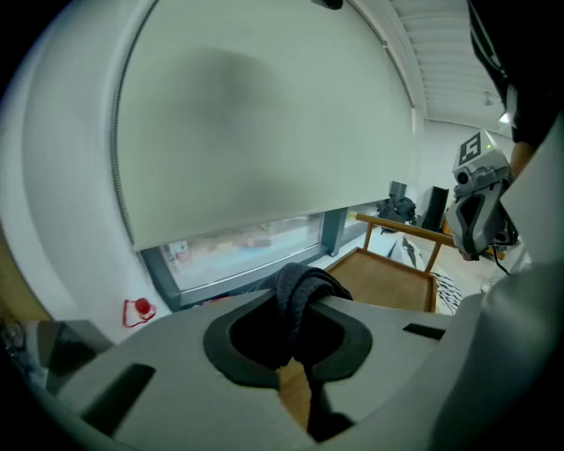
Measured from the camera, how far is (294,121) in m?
0.37

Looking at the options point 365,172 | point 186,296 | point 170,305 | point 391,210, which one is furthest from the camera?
point 391,210

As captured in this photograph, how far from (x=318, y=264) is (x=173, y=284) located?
2.489 ft

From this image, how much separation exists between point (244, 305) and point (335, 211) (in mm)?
791

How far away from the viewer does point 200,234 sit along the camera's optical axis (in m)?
0.32

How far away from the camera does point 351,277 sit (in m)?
0.34

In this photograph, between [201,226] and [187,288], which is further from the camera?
[187,288]

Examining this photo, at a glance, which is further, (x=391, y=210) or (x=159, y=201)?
(x=391, y=210)

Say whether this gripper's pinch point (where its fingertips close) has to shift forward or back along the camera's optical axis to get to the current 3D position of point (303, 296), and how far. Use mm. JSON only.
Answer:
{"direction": "back", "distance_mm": 27}

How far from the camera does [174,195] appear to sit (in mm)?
259

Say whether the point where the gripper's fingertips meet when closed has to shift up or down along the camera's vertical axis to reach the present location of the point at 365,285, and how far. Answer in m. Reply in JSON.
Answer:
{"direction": "down", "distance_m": 0.114}

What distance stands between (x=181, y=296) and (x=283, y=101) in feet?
2.71

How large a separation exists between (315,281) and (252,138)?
1.213 feet

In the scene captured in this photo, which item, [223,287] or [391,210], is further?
[391,210]

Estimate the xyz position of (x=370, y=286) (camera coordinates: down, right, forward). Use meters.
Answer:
(0.170, 0.236, 0.295)

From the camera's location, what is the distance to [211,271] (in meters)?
0.59

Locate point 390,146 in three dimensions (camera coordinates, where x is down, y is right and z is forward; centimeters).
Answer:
(-70.2, 100.0, 91.6)

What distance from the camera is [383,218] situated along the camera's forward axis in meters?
1.23

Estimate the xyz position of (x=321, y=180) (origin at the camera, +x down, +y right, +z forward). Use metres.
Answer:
(-0.173, 0.159, 0.509)

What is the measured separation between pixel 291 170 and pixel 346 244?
85.1 cm

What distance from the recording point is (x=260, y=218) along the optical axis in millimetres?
406

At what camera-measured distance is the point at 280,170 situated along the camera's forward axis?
1.305 feet

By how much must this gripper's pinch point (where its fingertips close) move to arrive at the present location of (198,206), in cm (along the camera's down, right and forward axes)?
(-9.4, -21.4, 18.8)

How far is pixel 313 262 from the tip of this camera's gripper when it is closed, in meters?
0.75

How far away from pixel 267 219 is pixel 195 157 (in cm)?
26.6

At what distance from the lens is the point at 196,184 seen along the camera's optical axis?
0.921ft

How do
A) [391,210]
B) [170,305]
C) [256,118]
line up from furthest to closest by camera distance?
[391,210]
[170,305]
[256,118]
